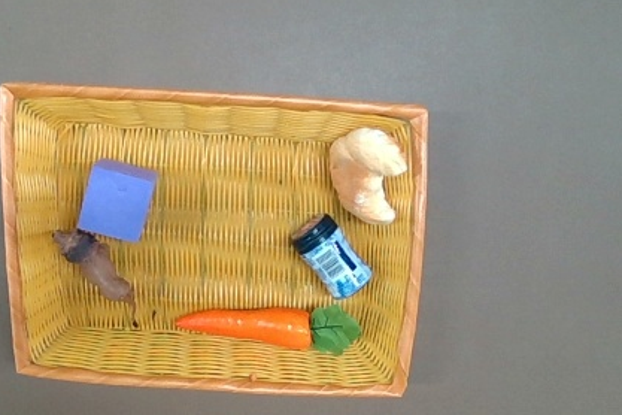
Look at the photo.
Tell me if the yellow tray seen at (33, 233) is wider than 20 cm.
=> yep
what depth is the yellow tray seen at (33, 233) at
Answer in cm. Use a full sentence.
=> Looking through the camera, the yellow tray seen at (33, 233) is about 56.2 cm away.
